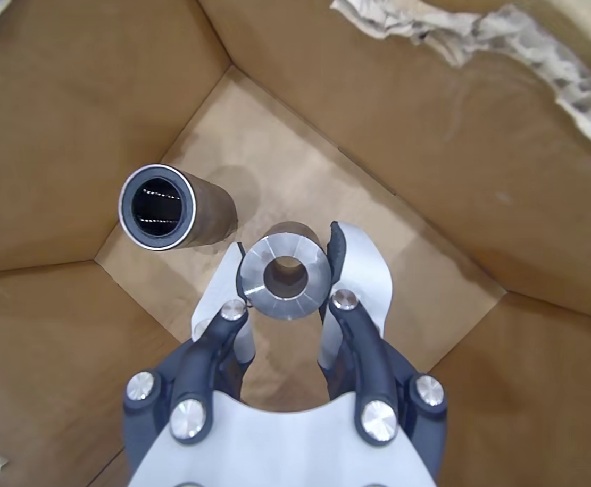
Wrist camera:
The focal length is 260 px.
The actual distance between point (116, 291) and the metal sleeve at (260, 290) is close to 18.9 cm.
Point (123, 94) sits 14.8 cm from the camera.
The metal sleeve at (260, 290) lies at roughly 10.2 cm from the camera.
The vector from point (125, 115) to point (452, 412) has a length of 28.6 cm.
